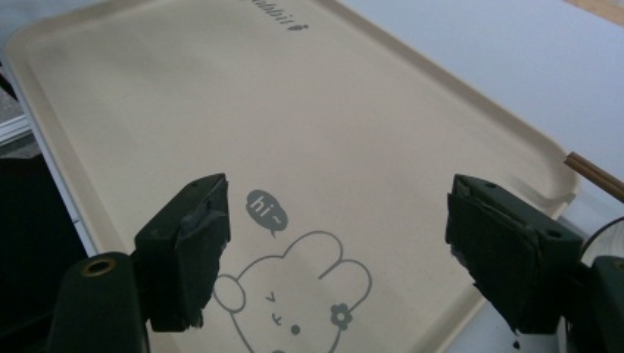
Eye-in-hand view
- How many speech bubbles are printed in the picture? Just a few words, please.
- One speech bubble
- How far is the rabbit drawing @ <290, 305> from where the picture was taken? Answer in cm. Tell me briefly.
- 16.5 centimeters, roughly.
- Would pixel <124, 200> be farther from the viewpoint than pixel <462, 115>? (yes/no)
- no
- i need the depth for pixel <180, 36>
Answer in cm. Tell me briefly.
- About 28.8 centimeters from the camera.
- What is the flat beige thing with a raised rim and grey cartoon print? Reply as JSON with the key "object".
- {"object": "tray"}
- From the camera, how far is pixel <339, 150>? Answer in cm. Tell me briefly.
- Roughly 22.2 centimeters.
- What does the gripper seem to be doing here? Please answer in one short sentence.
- The open gripper is hovering over a flat surface, with nothing held between its fingers.
